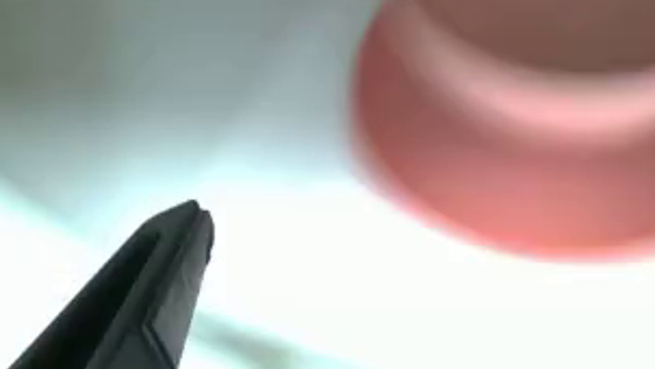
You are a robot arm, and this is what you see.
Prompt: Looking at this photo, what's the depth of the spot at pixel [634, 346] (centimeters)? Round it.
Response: Somewhere near 22 centimeters.

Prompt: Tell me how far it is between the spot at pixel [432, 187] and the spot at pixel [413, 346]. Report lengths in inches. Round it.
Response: Roughly 2 inches.

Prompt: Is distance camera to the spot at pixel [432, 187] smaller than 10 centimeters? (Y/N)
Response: N

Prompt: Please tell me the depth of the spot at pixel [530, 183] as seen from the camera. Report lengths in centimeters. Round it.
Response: That's 24 centimeters.

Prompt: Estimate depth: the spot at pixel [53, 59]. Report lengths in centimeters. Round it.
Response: Looks like 35 centimeters.

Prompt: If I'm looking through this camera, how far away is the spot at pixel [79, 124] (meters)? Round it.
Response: I'd say 0.33 meters.

